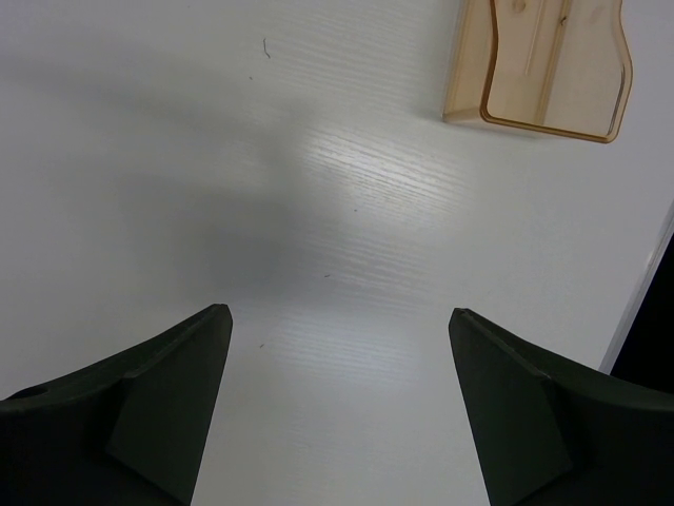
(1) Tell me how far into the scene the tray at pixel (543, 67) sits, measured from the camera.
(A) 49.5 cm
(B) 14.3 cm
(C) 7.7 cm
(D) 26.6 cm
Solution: D
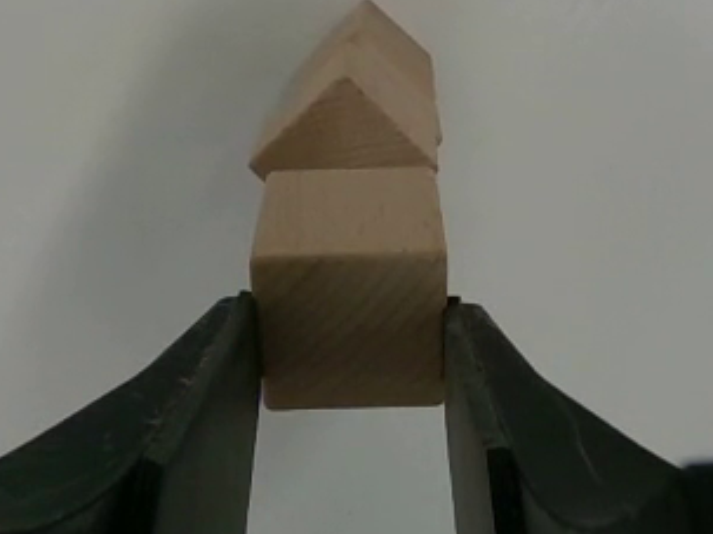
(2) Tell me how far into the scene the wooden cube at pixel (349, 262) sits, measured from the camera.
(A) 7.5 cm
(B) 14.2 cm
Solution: B
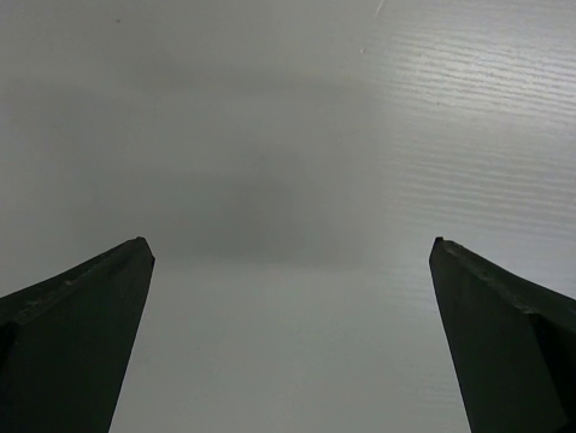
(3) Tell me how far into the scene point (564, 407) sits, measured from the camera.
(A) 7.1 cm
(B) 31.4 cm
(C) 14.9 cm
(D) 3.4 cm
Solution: A
